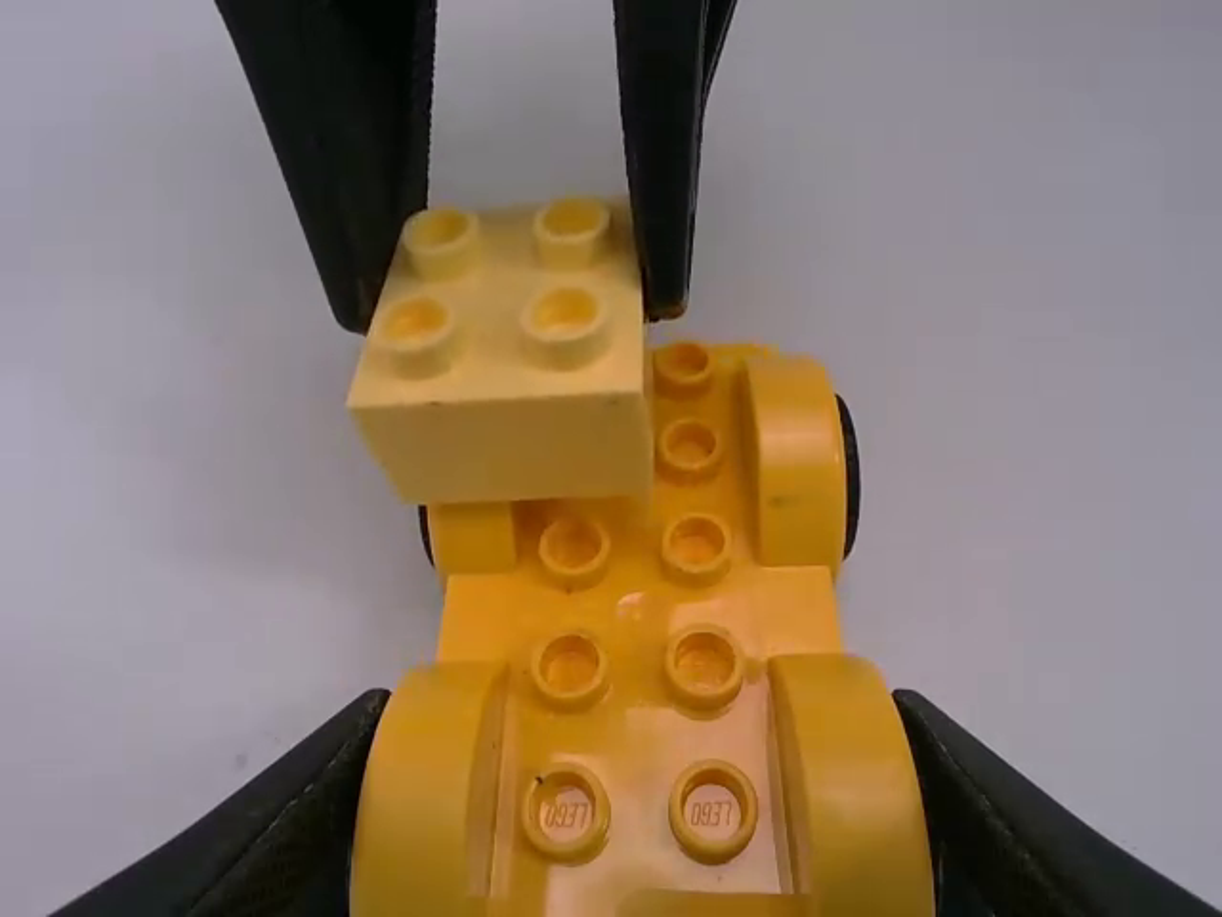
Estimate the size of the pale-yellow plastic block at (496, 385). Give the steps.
Actual size ≈ 3.6 cm
Edges: (484, 213), (505, 499)
Size in pixels = √((505 - 484)² + (499 - 213)²) = 287 px
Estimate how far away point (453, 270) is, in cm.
8.6
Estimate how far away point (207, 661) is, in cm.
11.5
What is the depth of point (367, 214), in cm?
8.5
